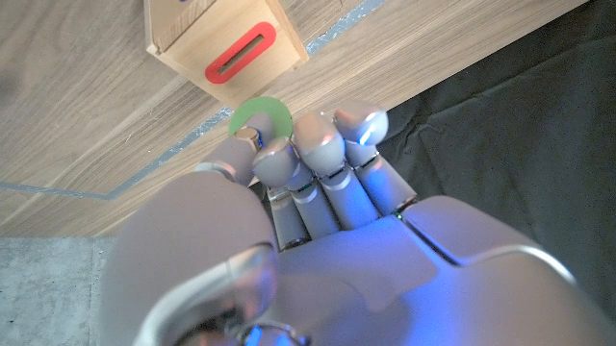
Query: Is the wooden box at (223, 38) out past 30 cm from the camera?
A. No
B. Yes
Result: A
Query: Check if the spot at pixel (210, 21) is closer to camera than the spot at pixel (491, 174).
A. Yes
B. No
Result: A
Query: How far apart, point to point, are the spot at pixel (442, 83) and the wooden box at (223, 38)?
A. 49.5 cm
B. 135.0 cm
C. 81.7 cm
Result: A
Query: Could you tell me how far apart the spot at pixel (64, 190) and the spot at pixel (210, 21) really are?
A. 42.8 cm
B. 19.7 cm
Result: A
Query: Can you tell how far the spot at pixel (64, 190) is from the camera?
A. 314.7 cm
B. 74.7 cm
C. 153.3 cm
D. 36.4 cm
Result: D
Query: How far does the camera sit from the spot at pixel (83, 185)?
A. 36.7 cm
B. 67.1 cm
Result: A
